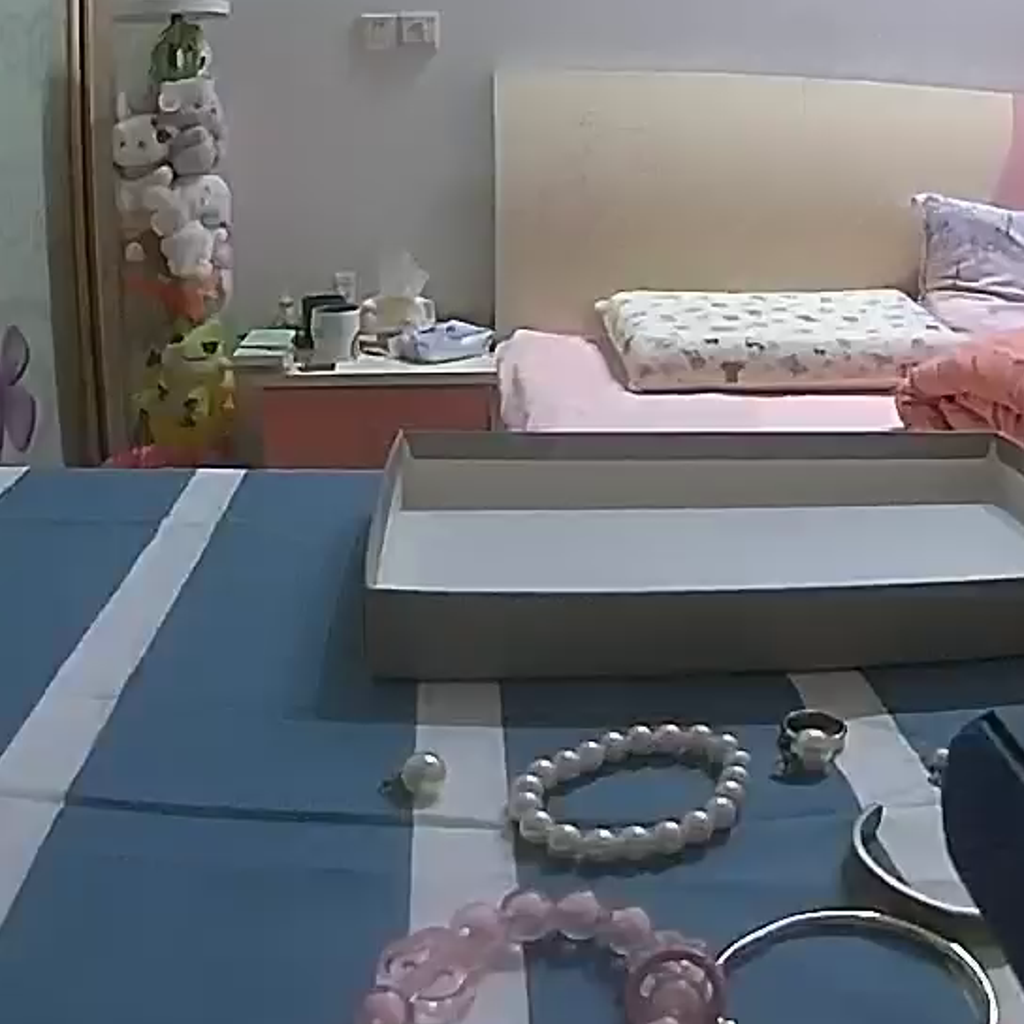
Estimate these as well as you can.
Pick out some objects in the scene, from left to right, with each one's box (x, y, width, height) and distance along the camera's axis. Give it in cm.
1. pink blanket: [497, 329, 403, 104]; 206.9 cm
2. white pearl bracelet: [508, 725, 241, 139]; 30.4 cm
3. white patterned pillow: [599, 290, 359, 103]; 206.3 cm
4. silver ring: [779, 708, 70, 73]; 33.5 cm

